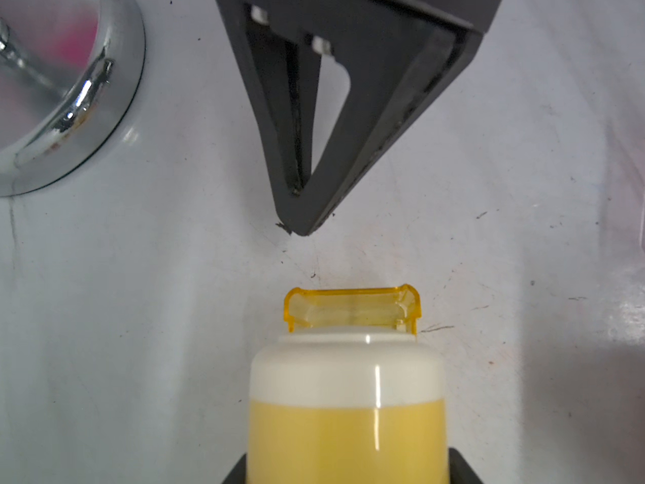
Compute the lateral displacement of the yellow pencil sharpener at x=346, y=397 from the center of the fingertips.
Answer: Right: 3 mm
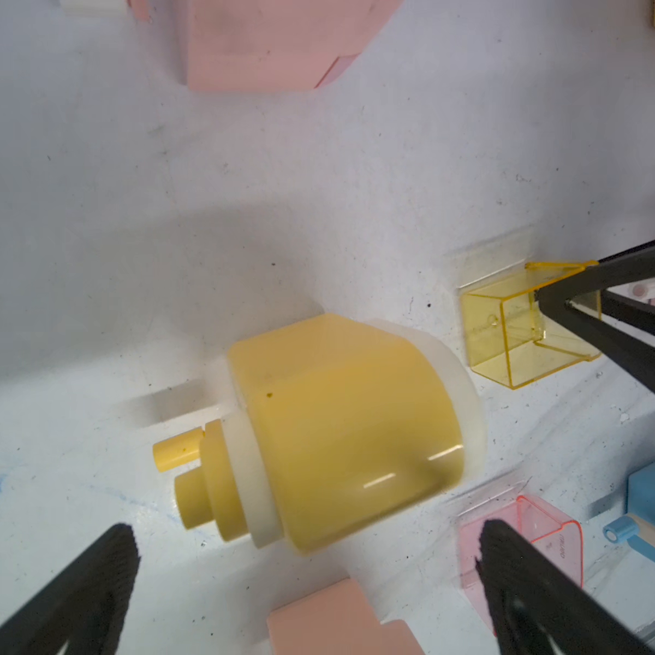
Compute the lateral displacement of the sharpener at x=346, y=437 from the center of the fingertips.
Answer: Right: 14 mm
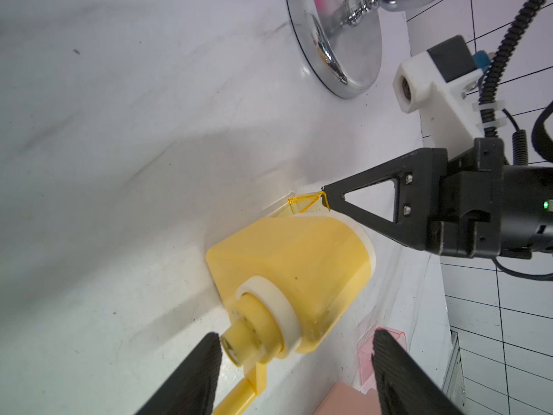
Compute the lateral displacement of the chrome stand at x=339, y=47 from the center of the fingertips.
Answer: Right: 57 mm
